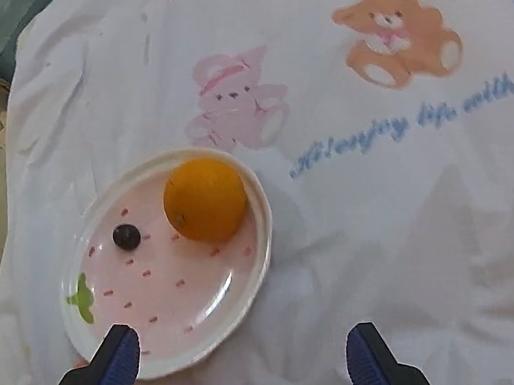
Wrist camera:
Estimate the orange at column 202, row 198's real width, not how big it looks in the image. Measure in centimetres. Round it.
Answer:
6
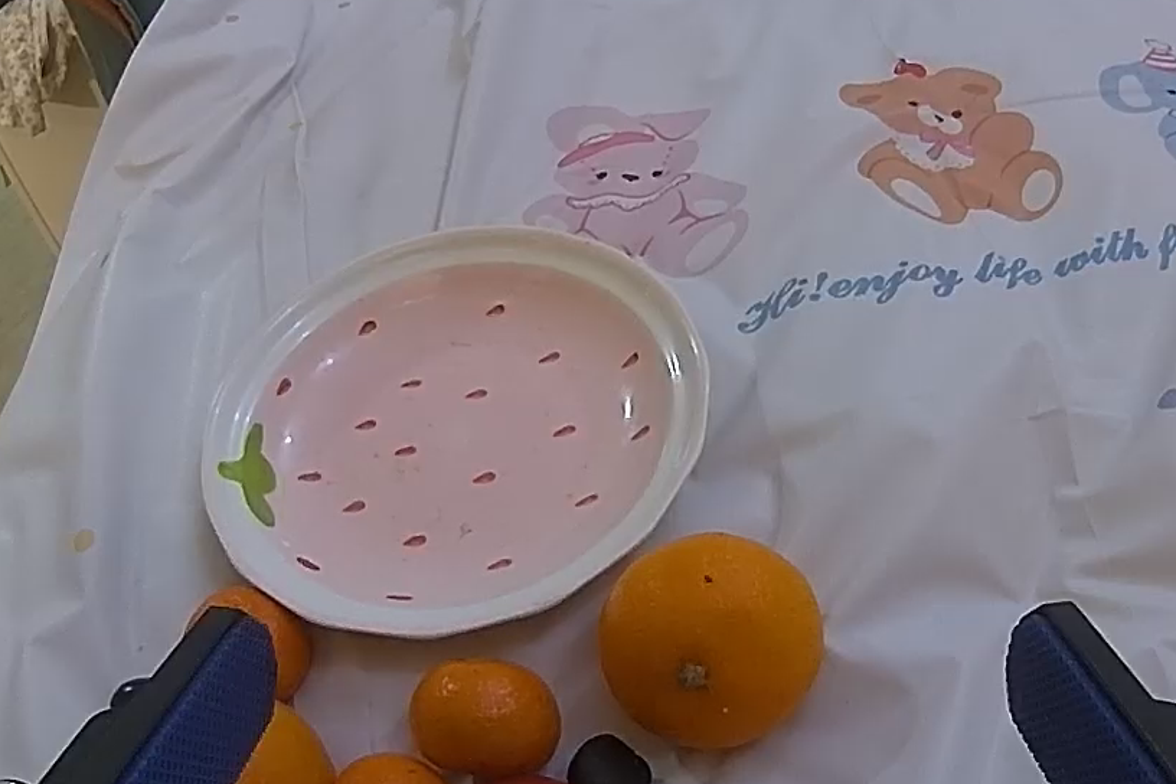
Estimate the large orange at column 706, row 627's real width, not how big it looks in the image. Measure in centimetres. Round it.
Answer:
6
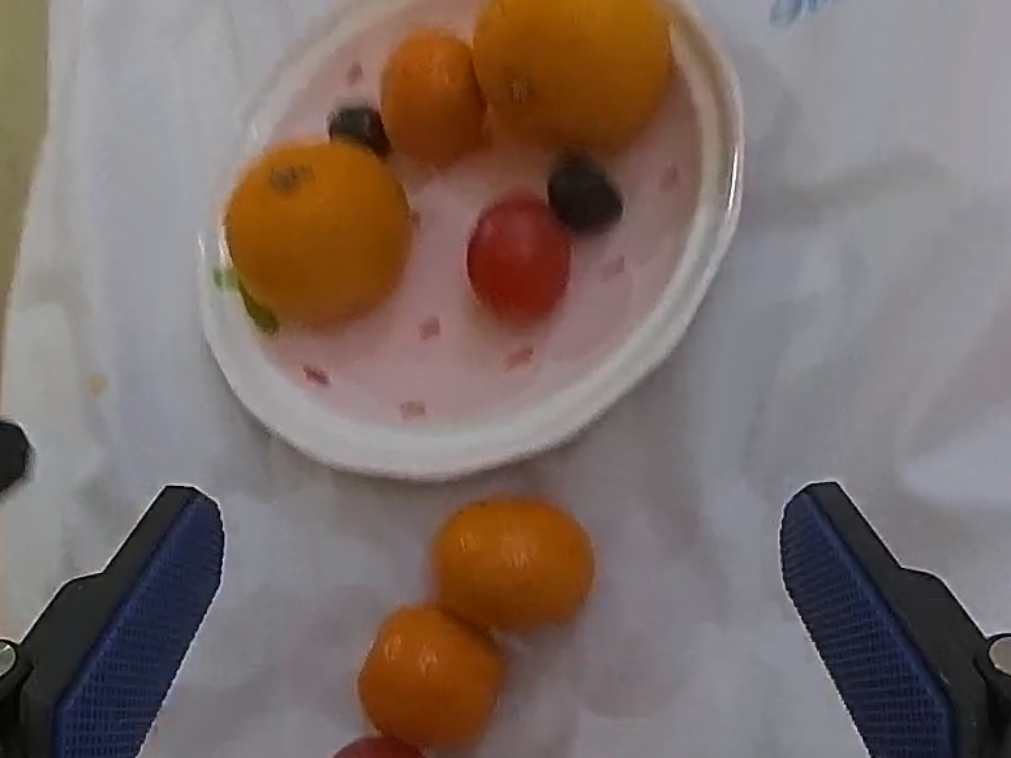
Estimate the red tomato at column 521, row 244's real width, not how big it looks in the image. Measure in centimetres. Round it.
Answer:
3
